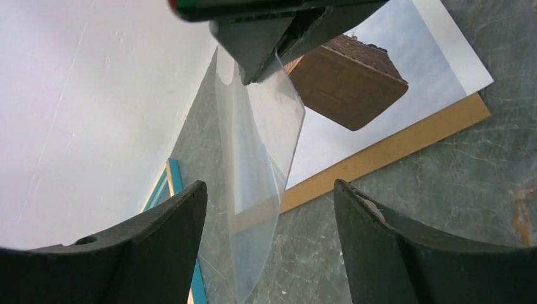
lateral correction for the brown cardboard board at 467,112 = right
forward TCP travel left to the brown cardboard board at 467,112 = 57 millimetres
